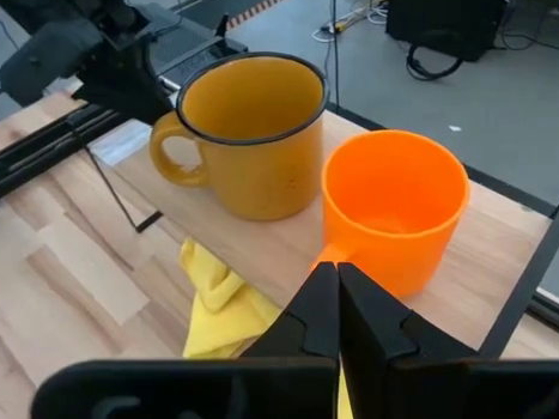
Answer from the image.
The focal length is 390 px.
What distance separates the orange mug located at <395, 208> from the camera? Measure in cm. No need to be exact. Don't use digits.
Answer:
twenty-nine centimetres
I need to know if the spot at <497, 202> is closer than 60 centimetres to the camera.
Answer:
yes
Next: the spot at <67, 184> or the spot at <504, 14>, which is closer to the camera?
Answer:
the spot at <67, 184>
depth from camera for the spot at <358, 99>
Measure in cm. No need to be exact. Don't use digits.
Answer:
one hundred ninety-nine centimetres
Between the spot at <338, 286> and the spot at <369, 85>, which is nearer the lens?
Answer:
the spot at <338, 286>
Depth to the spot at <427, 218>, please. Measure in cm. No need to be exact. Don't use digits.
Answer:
twenty-seven centimetres
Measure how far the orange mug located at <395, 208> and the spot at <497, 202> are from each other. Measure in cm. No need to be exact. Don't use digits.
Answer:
ten centimetres
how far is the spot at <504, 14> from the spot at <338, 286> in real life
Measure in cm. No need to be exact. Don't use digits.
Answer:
two hundred fifty-nine centimetres
